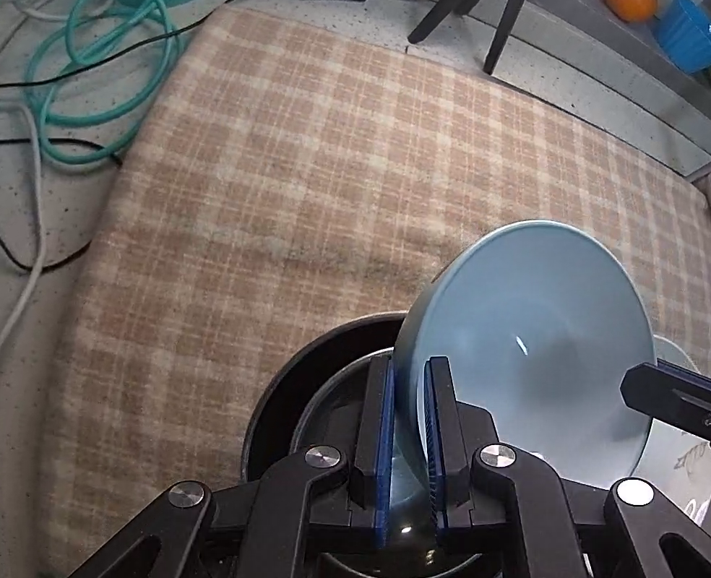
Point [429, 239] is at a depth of 288 millimetres.
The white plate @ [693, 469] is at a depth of 256 millimetres.
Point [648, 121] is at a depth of 486 millimetres.
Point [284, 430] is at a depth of 171 millimetres.
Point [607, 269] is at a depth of 148 millimetres.
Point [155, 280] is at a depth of 237 millimetres.
